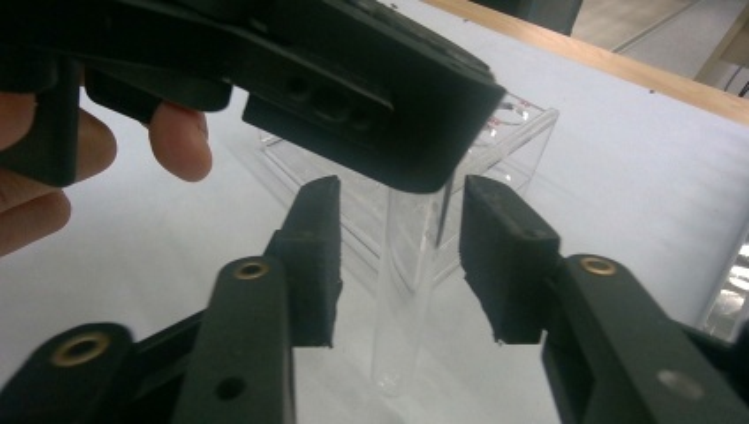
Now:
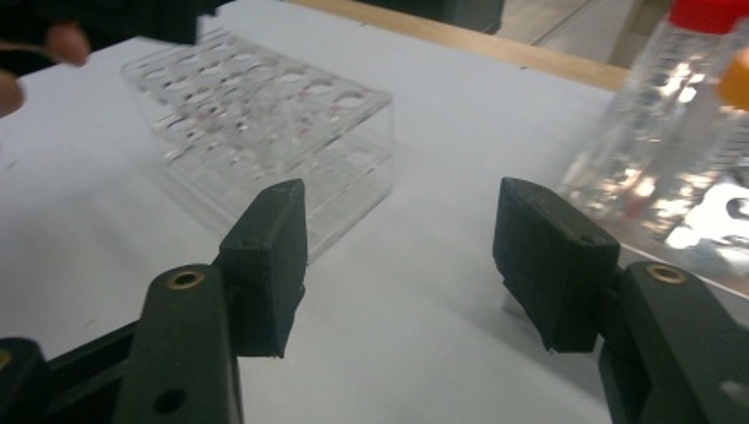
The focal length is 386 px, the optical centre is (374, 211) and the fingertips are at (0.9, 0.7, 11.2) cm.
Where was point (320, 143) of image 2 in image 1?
[484, 165]
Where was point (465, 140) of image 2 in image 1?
[594, 169]
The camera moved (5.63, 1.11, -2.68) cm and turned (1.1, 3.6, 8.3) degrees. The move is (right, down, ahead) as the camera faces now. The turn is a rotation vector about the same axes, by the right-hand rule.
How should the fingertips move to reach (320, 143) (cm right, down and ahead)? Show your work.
Same point in image 1: (484, 165)
Lens distortion: small
With the camera's turn undone = (484, 165) rotated by (-1.1, -3.6, -8.3) degrees = (451, 160)
Parallax in x = 451 - 320 = 131 px
Pixels from centre = 451 - 374 = 77 px
Depth = (focal length * move right - pixels from centre * move ahead) / parallax = (386 * 5.63 - 77 * (-2.68)) / 131 = (2173.18 - (-206.36)) / 131 = 2379.54 / 131 = 18.2 cm
Right of the camera = (x - centre x) * depth / focal length = (320 - 374) * 18.2 / 386 = -2.5 cm
Down from the camera = (y - centre y) * depth / focal length = (143 - 211) * 18.2 / 386 = -3.2 cm
From the fingertips = (right, down, depth) - fingertips = (-2.5, -3.2, 18.2) - (0.9, 0.7, 11.2) = (-3.4, -3.9, 7.0) cm
Between the fingers? no
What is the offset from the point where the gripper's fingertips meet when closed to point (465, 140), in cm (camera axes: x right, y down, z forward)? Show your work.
Same point in image 1: (594, 169)
Lens distortion: small
With the camera's turn undone = (594, 169) rotated by (-1.1, -3.6, -8.3) degrees = (555, 149)
Parallax in x = 555 - 465 = 90 px
Pixels from centre = 555 - 374 = 181 px
Depth = (focal length * move right - pixels from centre * move ahead) / parallax = (386 * 5.63 - 181 * (-2.68)) / 90 = (2173.18 - (-485.08)) / 90 = 2658.26 / 90 = 29.5 cm
Right of the camera = (x - centre x) * depth / focal length = (465 - 374) * 29.5 / 386 = 7.0 cm
Down from the camera = (y - centre y) * depth / focal length = (140 - 211) * 29.5 / 386 = -5.4 cm
From the fingertips = (right, down, depth) - fingertips = (7.0, -5.4, 29.5) - (0.9, 0.7, 11.2) = (6.1, -6.1, 18.3) cm
Between the fingers? no
